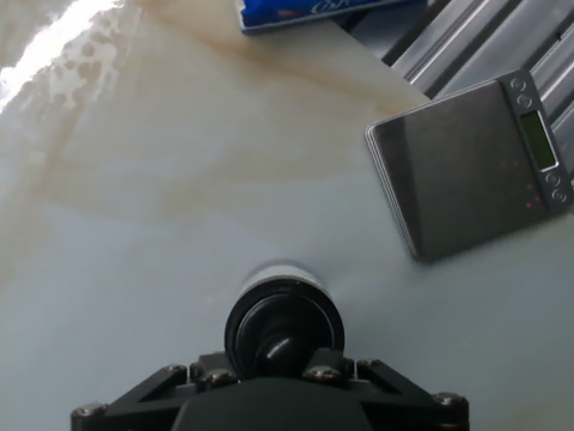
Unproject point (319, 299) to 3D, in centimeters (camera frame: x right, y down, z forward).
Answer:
(1.8, 4.6, 29.3)

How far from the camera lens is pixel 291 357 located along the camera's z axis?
0.778 feet

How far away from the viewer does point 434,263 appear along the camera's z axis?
1.319 ft

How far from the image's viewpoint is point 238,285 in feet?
1.306

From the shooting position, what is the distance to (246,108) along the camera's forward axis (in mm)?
399

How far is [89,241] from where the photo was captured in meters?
0.396

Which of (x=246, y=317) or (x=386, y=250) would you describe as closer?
(x=246, y=317)

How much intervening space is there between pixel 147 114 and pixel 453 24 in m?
0.237

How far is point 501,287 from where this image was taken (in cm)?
40.3

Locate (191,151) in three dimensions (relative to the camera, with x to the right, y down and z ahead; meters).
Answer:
(-0.070, -0.047, 0.398)

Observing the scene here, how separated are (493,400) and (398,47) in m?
0.270

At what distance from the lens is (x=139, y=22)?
1.303 feet

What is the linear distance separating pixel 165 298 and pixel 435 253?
0.199 meters

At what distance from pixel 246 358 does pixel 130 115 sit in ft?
0.706

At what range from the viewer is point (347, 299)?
40.0 centimetres

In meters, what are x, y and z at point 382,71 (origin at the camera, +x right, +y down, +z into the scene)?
(0.071, -0.107, 0.402)

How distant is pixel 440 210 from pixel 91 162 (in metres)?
0.256

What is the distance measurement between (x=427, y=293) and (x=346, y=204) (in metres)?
0.089

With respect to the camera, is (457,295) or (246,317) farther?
(457,295)

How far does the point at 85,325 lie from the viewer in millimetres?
396
